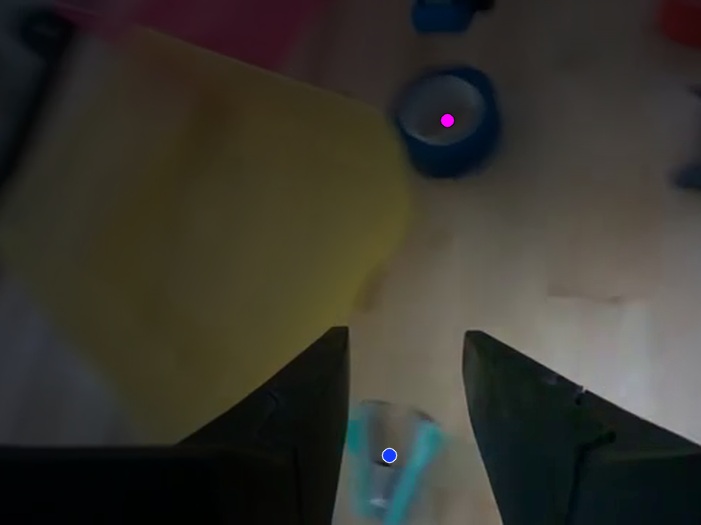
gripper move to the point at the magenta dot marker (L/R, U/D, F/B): 0.037 m to the right, then 0.042 m up, then 0.187 m forward.
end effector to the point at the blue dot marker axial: 0.089 m.
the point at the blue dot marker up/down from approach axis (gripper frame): 0.111 m down.
